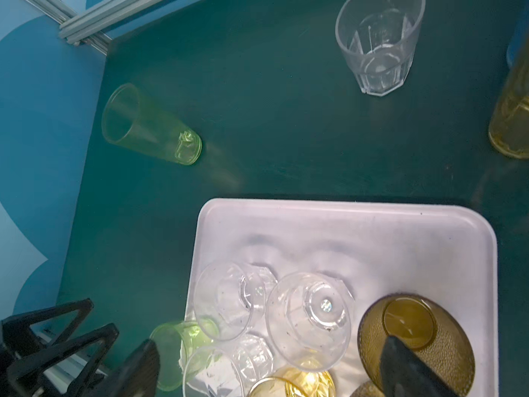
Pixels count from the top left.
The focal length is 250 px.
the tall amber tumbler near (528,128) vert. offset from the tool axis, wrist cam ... 52 millimeters up
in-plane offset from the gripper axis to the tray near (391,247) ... 149 millimeters right, then 77 millimeters down
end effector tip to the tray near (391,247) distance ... 250 millimeters
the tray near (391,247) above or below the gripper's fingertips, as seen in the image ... above
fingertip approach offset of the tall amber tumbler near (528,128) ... 160 millimeters
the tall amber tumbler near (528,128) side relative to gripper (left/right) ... right
